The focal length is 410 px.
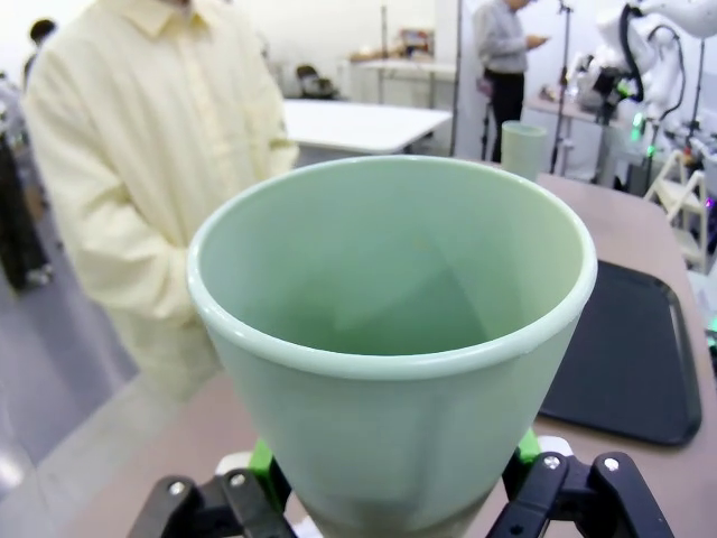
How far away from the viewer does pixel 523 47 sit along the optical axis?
2.01 m

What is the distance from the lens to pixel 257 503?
0.08m

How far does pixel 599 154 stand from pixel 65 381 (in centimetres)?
298.9

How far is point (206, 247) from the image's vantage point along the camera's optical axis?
0.08 meters

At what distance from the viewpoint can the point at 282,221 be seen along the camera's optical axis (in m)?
0.11

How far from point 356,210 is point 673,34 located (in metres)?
2.36

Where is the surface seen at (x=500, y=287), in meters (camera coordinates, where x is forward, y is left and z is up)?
(0.113, -0.040, -0.003)

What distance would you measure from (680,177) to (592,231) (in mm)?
1580

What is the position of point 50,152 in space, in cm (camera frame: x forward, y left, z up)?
(39.5, 39.2, 15.6)

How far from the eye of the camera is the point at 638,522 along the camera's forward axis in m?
0.07

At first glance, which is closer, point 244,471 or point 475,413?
point 475,413

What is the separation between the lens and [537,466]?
9.0cm

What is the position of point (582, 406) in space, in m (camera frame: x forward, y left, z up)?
(0.381, -0.240, -0.140)

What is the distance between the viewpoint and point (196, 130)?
52.6 cm

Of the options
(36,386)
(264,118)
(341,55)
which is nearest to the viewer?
(264,118)

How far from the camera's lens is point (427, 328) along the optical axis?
5.36 inches

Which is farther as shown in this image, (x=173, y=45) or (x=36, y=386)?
(x=36, y=386)

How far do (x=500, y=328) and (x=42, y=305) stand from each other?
2.44 m

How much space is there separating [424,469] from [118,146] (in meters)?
0.54

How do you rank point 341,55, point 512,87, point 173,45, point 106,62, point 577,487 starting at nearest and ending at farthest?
point 577,487
point 106,62
point 173,45
point 512,87
point 341,55

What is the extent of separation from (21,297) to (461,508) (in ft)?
8.75

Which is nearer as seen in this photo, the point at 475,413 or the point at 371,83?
the point at 475,413

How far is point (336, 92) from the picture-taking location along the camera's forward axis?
4.17 metres
